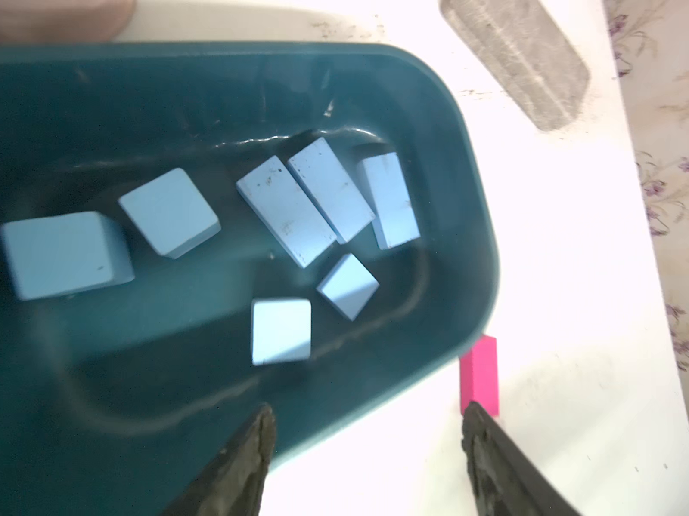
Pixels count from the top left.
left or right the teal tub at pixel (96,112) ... left
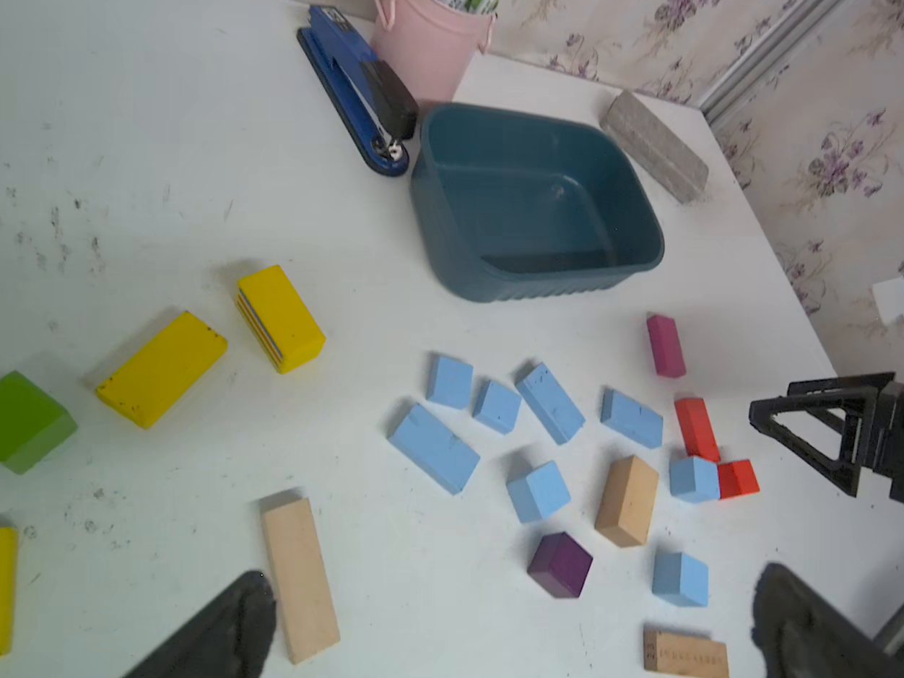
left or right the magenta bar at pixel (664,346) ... right
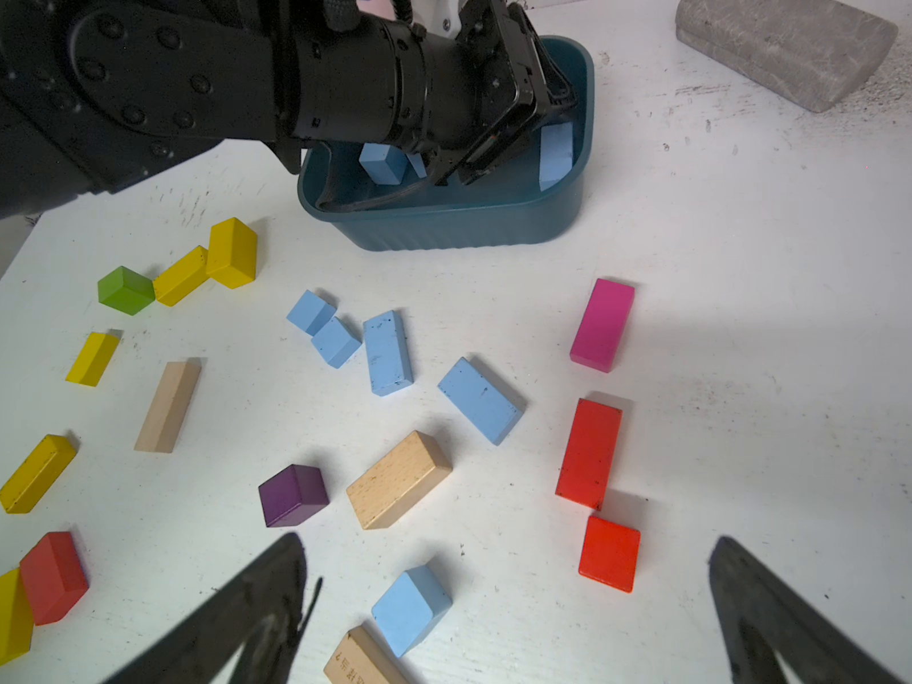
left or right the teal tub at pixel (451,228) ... left
